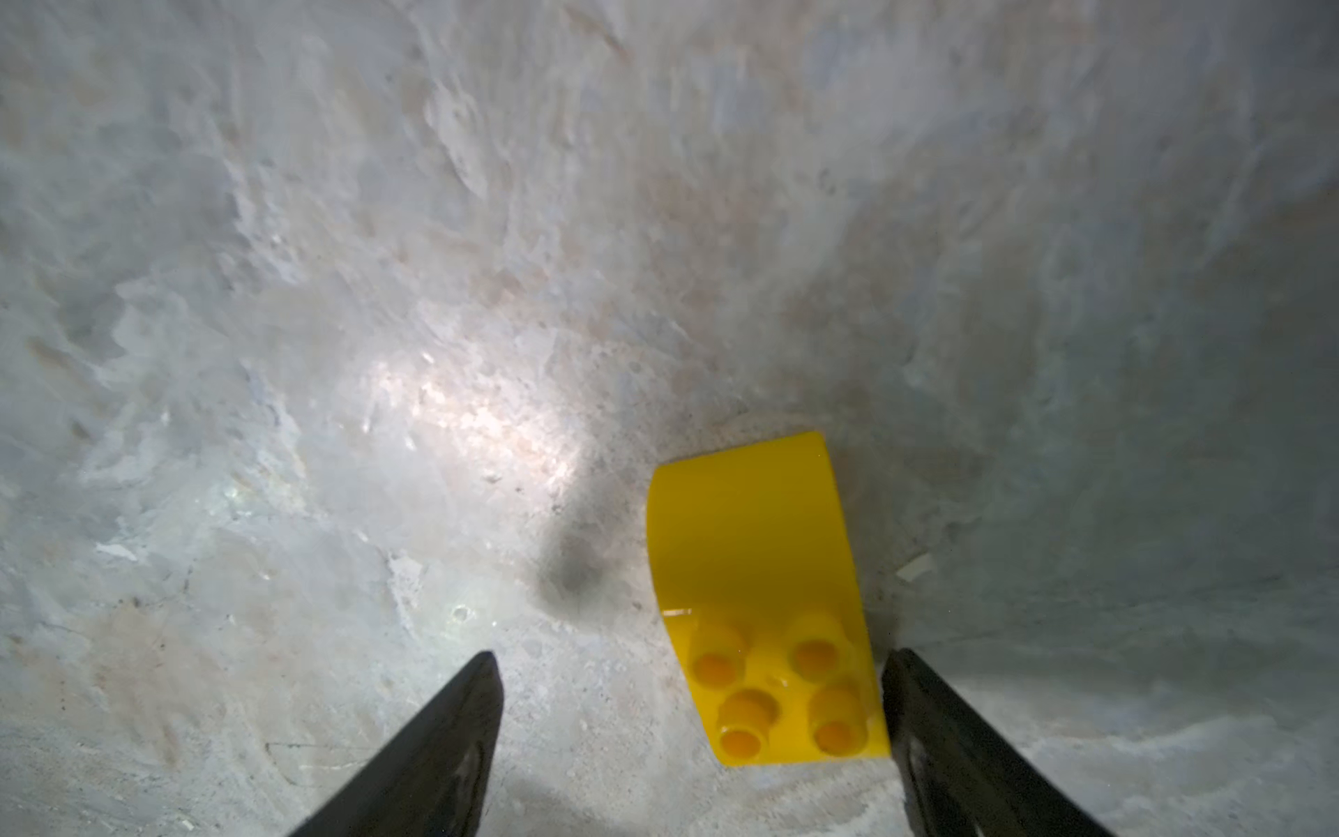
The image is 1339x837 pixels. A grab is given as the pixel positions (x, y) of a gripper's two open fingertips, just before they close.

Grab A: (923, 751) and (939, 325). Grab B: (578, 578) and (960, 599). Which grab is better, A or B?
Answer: B

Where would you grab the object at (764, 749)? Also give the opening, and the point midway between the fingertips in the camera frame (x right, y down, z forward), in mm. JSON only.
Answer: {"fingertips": [[632, 610], [919, 564]], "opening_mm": 56, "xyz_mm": [16, 32, 90]}

